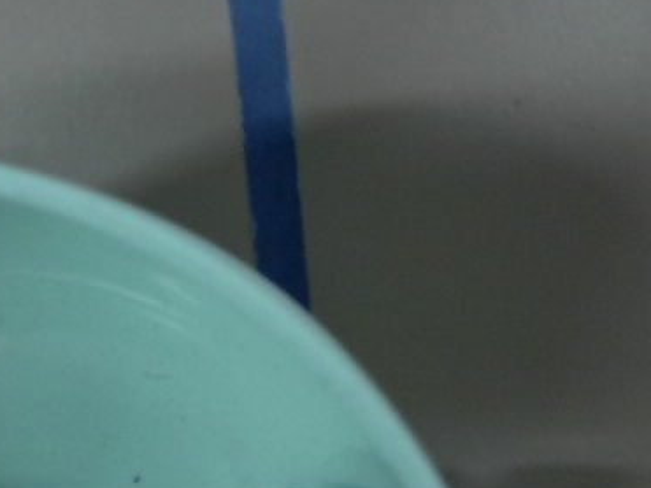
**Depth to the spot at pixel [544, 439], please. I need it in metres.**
Looks like 0.166 m.

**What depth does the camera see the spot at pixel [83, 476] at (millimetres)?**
It's 160 mm away.

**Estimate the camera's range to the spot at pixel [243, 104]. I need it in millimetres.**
Somewhere near 157 mm.

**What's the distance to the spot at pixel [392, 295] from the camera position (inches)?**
I'd estimate 6.4 in.

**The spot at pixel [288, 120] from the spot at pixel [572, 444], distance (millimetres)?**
Around 86 mm, point to point.

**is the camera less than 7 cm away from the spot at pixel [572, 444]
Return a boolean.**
false

